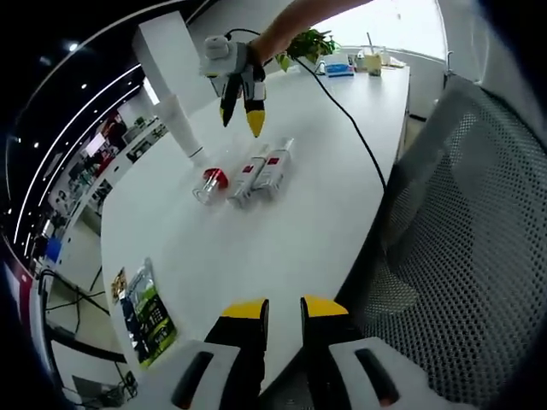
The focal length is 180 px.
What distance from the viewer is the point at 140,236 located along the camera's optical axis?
0.298m

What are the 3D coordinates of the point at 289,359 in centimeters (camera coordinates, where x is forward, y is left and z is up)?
(12.4, -0.7, -12.9)

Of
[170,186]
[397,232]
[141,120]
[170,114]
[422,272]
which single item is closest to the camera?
[422,272]

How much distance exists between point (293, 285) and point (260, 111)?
0.900 feet

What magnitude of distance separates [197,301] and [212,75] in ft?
1.106

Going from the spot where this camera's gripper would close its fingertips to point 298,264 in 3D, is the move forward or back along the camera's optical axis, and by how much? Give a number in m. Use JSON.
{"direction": "forward", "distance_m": 0.056}

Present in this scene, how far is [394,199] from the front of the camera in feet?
0.638

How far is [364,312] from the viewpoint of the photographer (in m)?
0.134

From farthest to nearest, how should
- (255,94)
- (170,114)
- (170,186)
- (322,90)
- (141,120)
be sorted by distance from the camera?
(141,120) → (322,90) → (170,186) → (170,114) → (255,94)

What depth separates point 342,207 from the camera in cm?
20.8

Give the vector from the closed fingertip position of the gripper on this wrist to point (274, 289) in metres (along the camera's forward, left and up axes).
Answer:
(0.047, 0.005, -0.023)

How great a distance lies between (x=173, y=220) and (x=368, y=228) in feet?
1.018

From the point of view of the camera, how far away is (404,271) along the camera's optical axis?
0.135m

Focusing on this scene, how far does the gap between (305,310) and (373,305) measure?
0.086 metres

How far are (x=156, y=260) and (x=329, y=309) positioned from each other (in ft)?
0.917

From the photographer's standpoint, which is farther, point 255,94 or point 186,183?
point 186,183

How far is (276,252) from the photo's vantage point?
196 millimetres

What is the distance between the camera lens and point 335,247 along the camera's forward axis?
181 mm

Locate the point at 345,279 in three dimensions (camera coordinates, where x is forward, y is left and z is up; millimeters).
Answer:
(157, -61, -61)

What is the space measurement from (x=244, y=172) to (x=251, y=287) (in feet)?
0.531

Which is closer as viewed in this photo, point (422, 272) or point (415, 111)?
point (422, 272)

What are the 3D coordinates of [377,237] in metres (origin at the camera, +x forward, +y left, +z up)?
(0.176, -0.104, -0.023)

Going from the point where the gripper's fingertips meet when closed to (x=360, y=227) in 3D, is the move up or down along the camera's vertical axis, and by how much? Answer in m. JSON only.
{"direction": "up", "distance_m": 0.037}

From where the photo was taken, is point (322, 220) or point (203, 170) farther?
point (203, 170)

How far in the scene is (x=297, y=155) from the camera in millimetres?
295

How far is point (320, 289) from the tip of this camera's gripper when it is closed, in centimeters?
5.5

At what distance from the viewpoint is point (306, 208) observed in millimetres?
221
